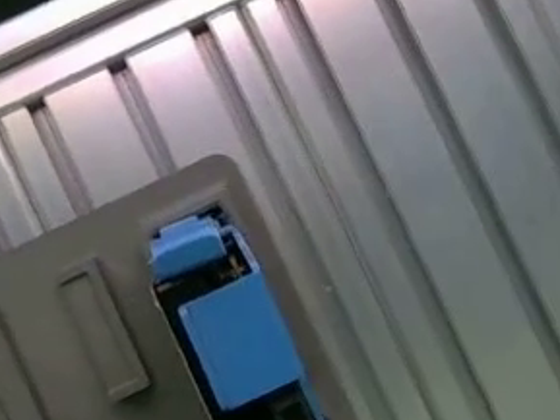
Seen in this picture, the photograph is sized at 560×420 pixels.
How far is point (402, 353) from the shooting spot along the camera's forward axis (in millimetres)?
346

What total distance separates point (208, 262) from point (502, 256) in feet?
0.68

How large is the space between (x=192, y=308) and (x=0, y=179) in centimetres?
18.4

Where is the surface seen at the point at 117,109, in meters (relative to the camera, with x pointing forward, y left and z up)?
(0.328, 0.071, 0.044)

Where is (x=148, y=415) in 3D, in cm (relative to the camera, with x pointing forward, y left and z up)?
(32.7, 5.6, -8.6)

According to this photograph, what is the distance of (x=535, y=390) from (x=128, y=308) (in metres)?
0.18

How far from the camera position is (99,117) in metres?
0.33

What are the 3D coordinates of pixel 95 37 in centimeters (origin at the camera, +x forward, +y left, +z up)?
(32.6, 8.1, 7.6)

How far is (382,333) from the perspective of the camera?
0.34 metres

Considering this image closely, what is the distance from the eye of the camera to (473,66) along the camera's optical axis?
34.3 cm

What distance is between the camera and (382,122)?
0.34 m

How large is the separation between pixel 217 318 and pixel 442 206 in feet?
0.62

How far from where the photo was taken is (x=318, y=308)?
34.0 cm

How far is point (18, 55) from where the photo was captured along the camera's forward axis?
1.067 ft

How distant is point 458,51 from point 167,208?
0.14 meters

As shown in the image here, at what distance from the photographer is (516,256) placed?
349 millimetres

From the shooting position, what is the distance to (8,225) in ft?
1.07

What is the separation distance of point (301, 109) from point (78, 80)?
9.9cm
